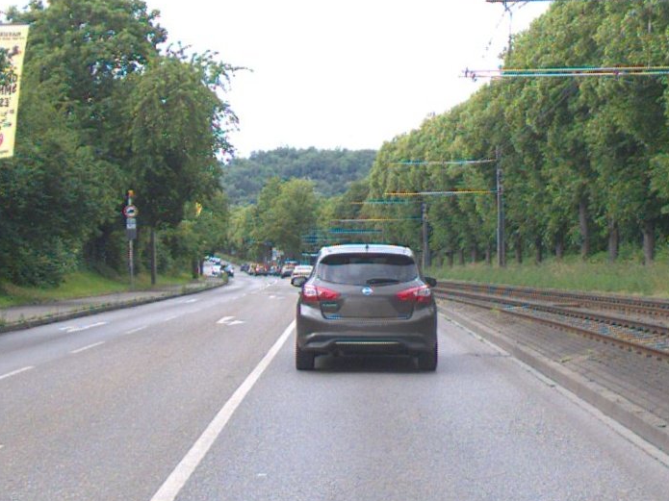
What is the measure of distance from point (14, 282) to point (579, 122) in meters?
29.1

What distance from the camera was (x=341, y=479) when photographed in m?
10.1

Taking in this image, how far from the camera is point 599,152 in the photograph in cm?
6936

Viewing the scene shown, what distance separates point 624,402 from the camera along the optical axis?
13833 mm

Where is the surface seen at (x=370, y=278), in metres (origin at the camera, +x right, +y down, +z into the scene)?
(0.43, 0.32, 18.60)

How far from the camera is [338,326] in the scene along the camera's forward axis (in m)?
18.3

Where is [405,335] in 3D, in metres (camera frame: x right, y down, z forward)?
(0.84, 0.96, 18.36)

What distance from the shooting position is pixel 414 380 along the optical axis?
17.5 m

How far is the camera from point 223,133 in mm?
78734

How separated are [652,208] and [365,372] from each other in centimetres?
4996

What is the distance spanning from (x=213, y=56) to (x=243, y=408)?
65.2 meters

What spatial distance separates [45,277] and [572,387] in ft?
140

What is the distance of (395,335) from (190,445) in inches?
272

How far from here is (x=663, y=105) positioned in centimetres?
6082

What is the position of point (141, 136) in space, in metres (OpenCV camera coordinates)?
(-9.37, -5.36, 76.53)

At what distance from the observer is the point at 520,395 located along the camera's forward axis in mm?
15734

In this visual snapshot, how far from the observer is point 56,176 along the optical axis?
161 ft
